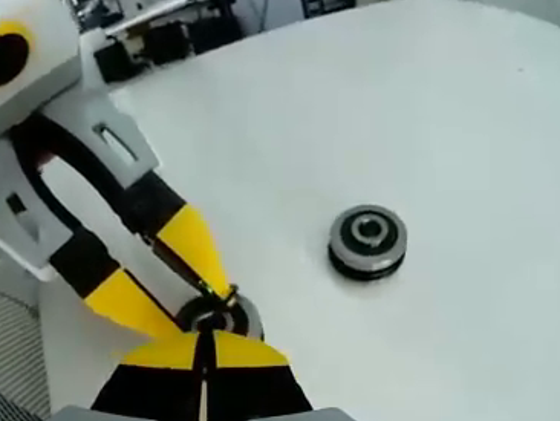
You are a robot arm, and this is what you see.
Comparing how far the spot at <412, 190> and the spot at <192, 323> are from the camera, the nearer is the spot at <192, 323>.
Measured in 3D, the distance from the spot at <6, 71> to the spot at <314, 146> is 22.5 cm.
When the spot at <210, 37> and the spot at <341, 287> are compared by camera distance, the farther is the spot at <210, 37>.
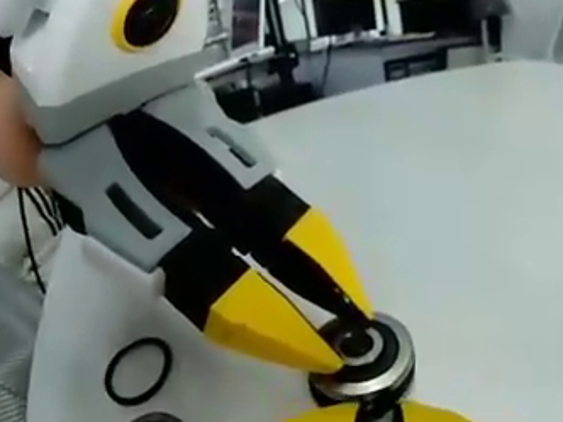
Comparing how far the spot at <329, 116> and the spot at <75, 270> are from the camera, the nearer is the spot at <75, 270>.
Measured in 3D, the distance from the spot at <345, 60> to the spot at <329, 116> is 178.9 cm.
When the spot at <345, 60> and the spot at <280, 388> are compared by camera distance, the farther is the spot at <345, 60>.
